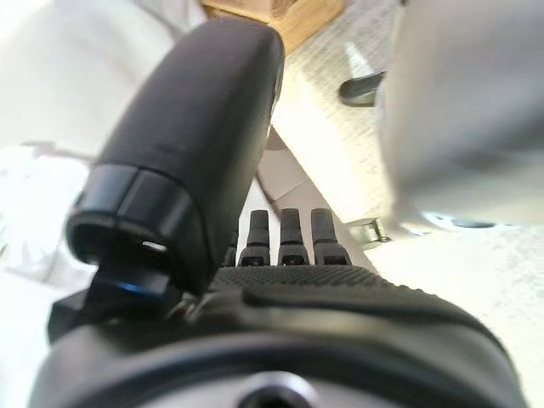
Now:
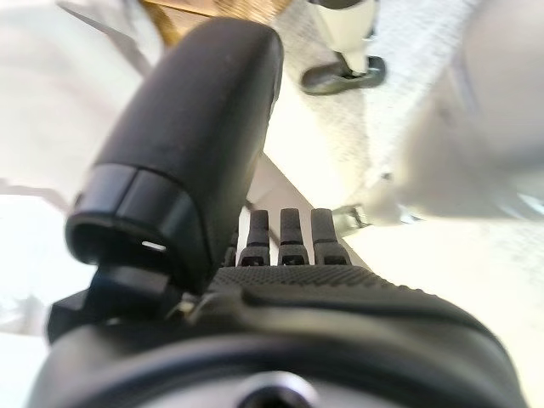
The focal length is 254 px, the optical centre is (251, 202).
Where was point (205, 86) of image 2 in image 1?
on the gripper
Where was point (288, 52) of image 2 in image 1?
[330, 61]
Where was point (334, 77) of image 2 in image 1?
[374, 90]
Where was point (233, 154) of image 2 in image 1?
on the gripper
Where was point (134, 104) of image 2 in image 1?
on the gripper
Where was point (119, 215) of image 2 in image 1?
on the gripper
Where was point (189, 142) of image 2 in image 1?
on the gripper
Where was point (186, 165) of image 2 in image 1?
on the gripper
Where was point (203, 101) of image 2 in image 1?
on the gripper
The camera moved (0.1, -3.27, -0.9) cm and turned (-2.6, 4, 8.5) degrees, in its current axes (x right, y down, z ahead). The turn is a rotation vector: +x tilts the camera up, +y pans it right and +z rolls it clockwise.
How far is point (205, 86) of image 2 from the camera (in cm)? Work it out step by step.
In image 1: it moves with the camera, so can't triangulate
Estimated depth ~ 6.5 cm
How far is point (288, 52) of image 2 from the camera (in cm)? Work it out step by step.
In image 1: (330, 61)
Lens distortion: small
With the camera's turn undone = (330, 61) rotated by (2.6, -4, -8.5) degrees = (290, 39)
Parallax in y = 39 - 52 = -13 px
Pixels from centre = 39 - 202 = -163 px
Depth = (focal length * move down - pixels from centre * move ahead) / parallax = (254 * (-3.27) - (-163) * (-0.9)) / (-13) = (-830.58 - 146.7) / (-13) = -977.28 / (-13) = 75.2 cm
